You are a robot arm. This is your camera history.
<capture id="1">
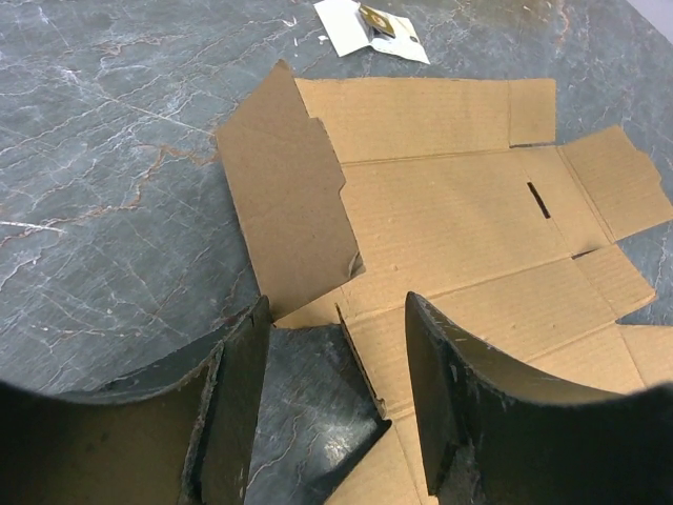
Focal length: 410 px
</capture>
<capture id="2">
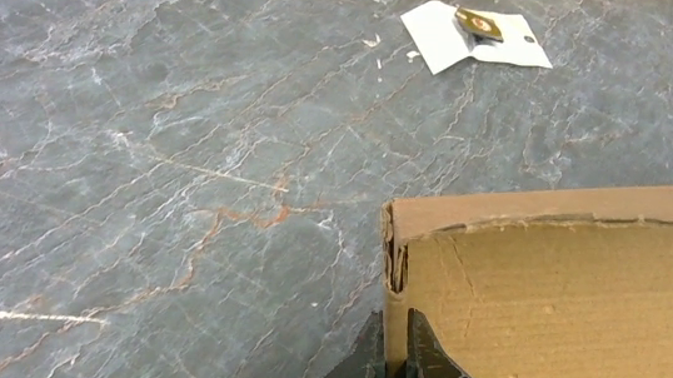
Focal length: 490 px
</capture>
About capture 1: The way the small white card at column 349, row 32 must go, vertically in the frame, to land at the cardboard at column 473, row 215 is down.
